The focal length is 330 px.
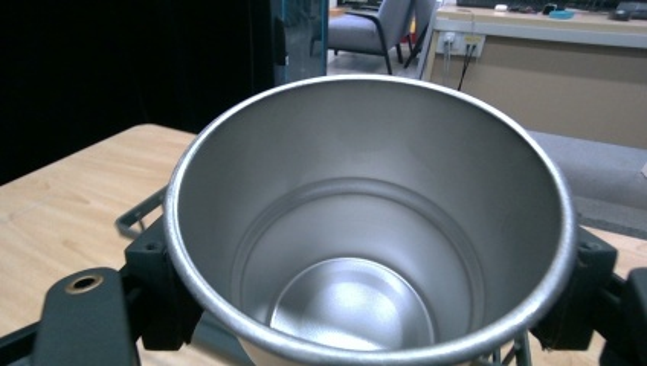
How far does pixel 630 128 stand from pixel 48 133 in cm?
205.6

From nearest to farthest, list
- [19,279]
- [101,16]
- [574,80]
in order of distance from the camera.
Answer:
[19,279] → [101,16] → [574,80]

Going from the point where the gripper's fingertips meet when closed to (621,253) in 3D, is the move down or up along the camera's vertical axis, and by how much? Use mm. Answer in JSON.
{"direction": "down", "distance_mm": 65}

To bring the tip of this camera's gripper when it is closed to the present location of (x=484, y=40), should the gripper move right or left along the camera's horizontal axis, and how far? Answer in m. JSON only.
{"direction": "right", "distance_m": 0.615}

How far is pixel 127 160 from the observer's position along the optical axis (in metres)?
0.47

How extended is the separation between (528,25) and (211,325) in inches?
55.70

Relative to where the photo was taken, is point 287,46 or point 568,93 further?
point 287,46

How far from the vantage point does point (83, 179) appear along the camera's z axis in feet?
1.40

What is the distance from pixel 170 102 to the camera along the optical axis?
1.40 metres

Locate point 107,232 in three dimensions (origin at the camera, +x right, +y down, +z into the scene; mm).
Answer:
(-225, 52, 344)

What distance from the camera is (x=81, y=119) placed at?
1093 millimetres

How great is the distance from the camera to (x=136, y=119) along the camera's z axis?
4.213ft

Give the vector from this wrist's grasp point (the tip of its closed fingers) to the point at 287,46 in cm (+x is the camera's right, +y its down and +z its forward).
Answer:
(-17.7, -65.5, 146.3)

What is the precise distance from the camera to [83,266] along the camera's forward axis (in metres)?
0.31

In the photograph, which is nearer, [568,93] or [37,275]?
[37,275]

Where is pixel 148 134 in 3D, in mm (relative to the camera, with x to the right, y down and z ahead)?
(-283, -78, 538)

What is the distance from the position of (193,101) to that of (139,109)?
0.22 m

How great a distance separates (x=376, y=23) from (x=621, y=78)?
1.62m

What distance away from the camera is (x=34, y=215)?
14.36 inches

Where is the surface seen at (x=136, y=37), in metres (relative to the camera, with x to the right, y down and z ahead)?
(-0.673, -0.526, 1.190)

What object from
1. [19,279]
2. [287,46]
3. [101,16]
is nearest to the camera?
[19,279]

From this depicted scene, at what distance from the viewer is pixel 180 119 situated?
1.46 metres

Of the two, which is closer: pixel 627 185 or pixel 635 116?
pixel 635 116

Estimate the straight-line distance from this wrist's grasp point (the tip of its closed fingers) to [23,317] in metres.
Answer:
0.30

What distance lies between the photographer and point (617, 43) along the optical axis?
1138 millimetres

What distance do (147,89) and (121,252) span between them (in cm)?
116.7

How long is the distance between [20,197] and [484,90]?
148.0 centimetres
